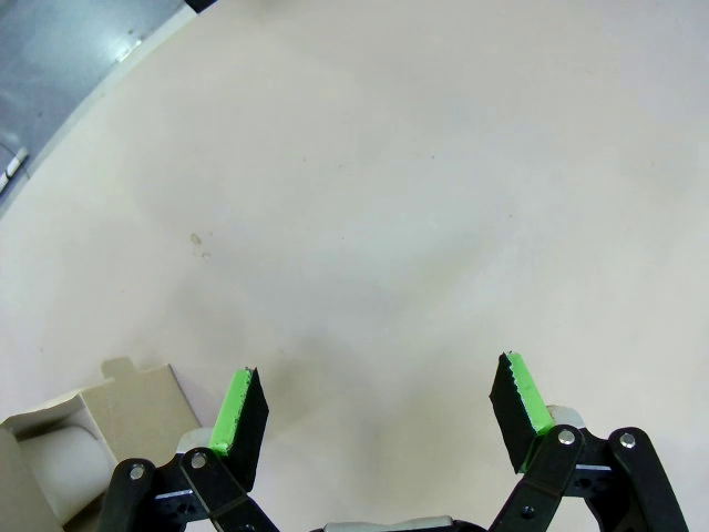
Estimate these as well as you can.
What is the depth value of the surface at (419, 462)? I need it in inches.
8.9 inches
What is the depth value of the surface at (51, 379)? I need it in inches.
10.7 inches
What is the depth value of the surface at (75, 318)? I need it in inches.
10.6 inches
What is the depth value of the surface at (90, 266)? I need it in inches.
10.6 inches
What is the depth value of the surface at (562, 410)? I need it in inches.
3.9 inches
